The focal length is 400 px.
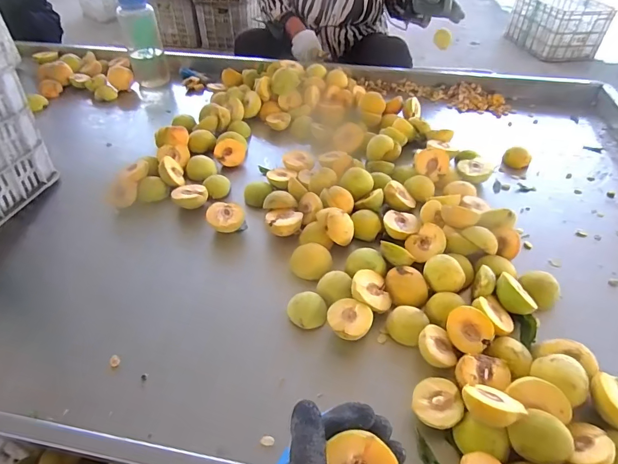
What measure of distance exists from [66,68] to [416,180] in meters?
1.054

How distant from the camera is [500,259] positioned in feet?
2.132

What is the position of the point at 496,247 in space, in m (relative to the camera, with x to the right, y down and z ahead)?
(0.303, 0.024, 0.646)

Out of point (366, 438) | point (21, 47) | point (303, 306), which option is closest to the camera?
point (366, 438)

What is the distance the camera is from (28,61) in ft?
4.276

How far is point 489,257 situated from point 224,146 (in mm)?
565

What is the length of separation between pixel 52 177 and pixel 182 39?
5.951 ft

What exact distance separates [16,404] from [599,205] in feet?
3.692

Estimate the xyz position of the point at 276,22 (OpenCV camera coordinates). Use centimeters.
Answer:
(-10.5, -67.7, 129.4)

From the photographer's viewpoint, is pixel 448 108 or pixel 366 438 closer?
pixel 366 438

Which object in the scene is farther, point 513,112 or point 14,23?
point 14,23

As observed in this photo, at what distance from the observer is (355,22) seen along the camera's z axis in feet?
4.479

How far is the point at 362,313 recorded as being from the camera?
1.831 feet

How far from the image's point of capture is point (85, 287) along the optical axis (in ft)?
2.539

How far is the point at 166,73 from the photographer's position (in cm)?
115.9

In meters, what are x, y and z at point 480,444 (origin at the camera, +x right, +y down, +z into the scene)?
(0.192, 0.238, 0.447)

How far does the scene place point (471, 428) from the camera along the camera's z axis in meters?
0.454

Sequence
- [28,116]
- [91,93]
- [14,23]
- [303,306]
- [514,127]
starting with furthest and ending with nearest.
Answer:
[14,23], [91,93], [514,127], [28,116], [303,306]

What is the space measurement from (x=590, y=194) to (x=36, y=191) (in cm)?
109.8

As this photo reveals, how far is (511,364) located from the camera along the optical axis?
1.690 ft

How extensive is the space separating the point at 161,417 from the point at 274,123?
66.4cm

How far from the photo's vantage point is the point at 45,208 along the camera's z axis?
31.66 inches

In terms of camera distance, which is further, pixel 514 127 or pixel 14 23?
pixel 14 23
